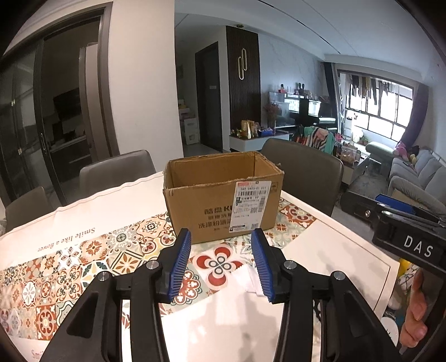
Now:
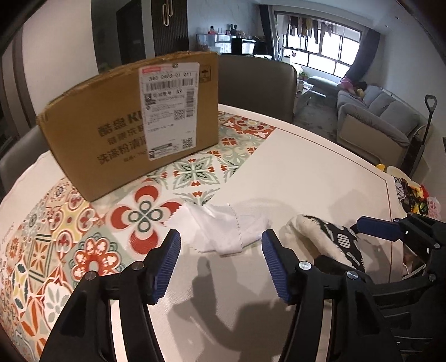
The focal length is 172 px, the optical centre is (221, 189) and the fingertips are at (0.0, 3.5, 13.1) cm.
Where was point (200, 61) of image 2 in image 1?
[272, 180]
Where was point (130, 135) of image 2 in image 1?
[222, 217]
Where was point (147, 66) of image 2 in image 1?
[241, 181]
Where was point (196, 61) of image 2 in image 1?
[269, 180]
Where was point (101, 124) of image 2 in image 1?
[207, 208]
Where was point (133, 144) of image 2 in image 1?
[222, 222]
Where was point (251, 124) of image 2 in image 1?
[299, 214]
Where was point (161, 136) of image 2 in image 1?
[240, 220]
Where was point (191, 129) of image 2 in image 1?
[259, 219]
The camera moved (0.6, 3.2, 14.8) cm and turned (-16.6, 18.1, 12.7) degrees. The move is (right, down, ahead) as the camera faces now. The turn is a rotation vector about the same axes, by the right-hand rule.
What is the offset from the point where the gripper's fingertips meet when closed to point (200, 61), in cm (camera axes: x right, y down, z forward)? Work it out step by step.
Match in image 1: (272, 180)
Lens distortion: too large to triangulate
Estimated depth: about 16.1 cm
Right of the camera: about -2.5 cm
Down from the camera: about -15.2 cm
From the fingertips = (right, down, depth) - fingertips = (-2.5, -15.2, 16.1) - (0.0, 3.5, 13.1) = (-2.5, -18.7, 3.0) cm
Would closing now pinch that exact spot? no
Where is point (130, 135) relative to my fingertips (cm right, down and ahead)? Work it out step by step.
Match in image 1: (222, 217)
Lens distortion: too large to triangulate
Estimated depth: about 17.6 cm
Right of the camera: about -10.8 cm
Down from the camera: about -6.4 cm
From the fingertips = (right, down, depth) - fingertips = (-10.8, -6.4, 17.6) - (0.0, 3.5, 13.1) = (-10.8, -9.9, 4.5) cm
Would closing now pinch that exact spot? no
